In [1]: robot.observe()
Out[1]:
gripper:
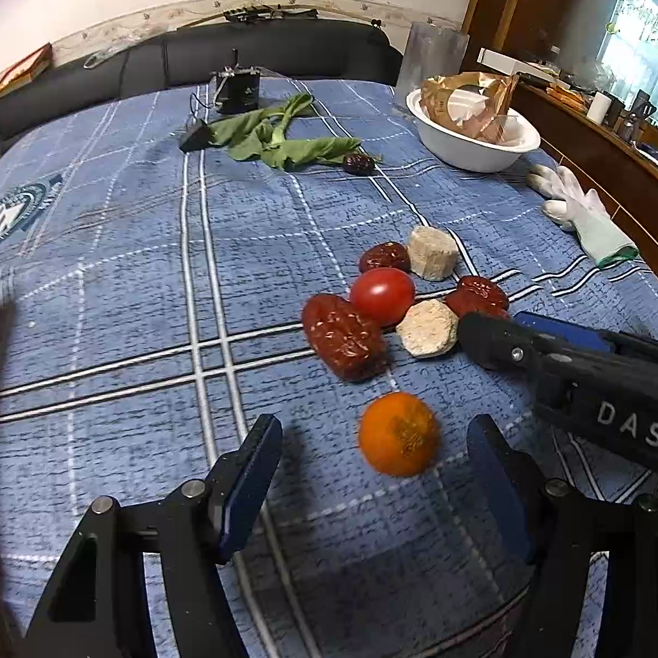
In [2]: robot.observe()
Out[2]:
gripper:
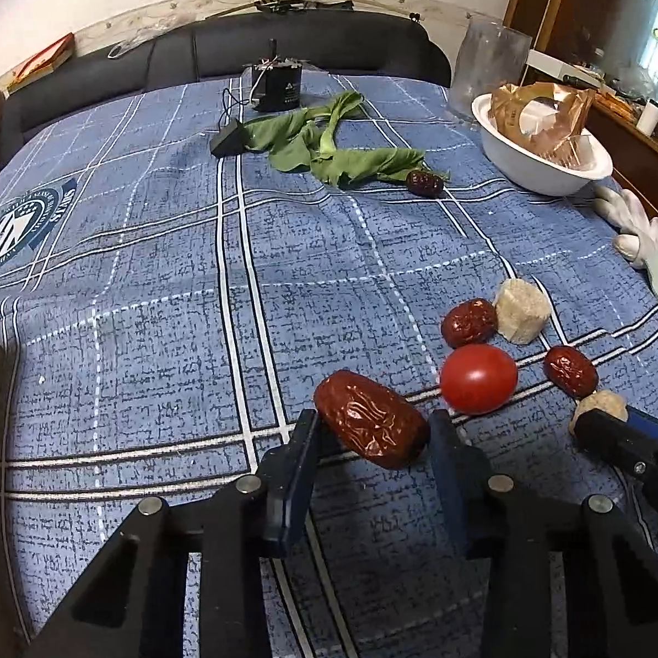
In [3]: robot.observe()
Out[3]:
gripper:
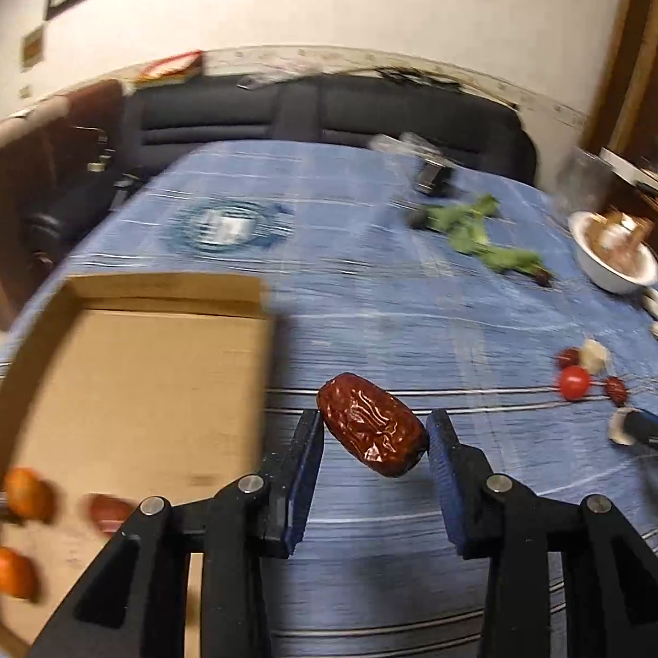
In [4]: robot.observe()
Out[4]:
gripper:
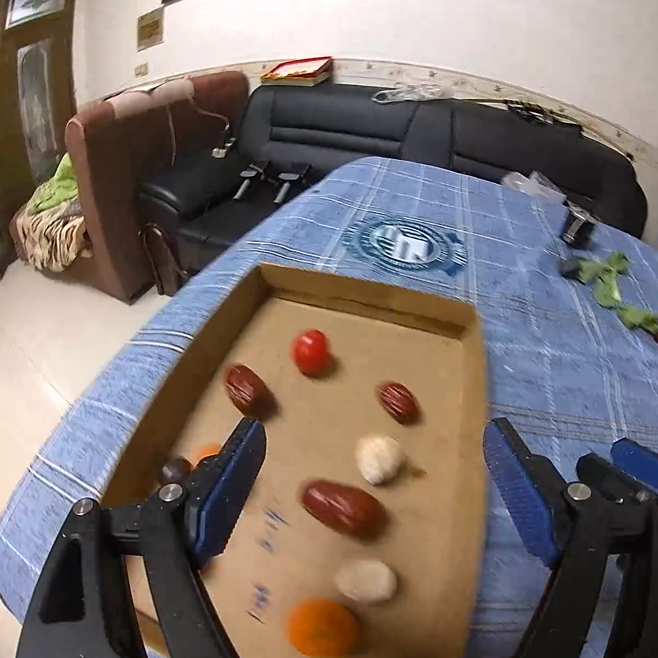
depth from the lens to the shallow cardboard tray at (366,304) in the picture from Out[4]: 29.7 centimeters
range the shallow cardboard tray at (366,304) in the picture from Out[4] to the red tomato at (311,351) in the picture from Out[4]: 7.9 centimeters
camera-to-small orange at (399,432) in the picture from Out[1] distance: 11.3 centimeters
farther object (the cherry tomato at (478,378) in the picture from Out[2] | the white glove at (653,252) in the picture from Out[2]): the white glove
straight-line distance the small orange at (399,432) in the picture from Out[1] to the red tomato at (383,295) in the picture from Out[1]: 6.6 centimeters
